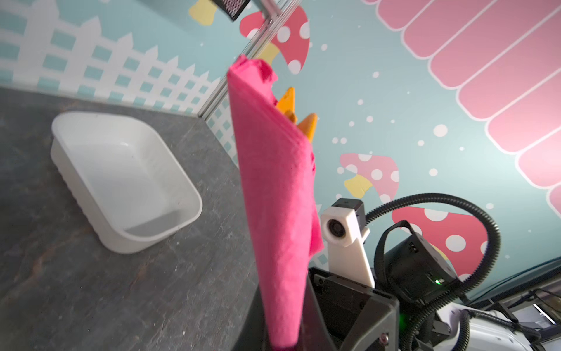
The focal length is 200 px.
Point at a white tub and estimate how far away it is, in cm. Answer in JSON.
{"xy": [121, 182], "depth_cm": 37.6}
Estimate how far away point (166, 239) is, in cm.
37.6
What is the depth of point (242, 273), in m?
0.46
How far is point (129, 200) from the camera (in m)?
0.37
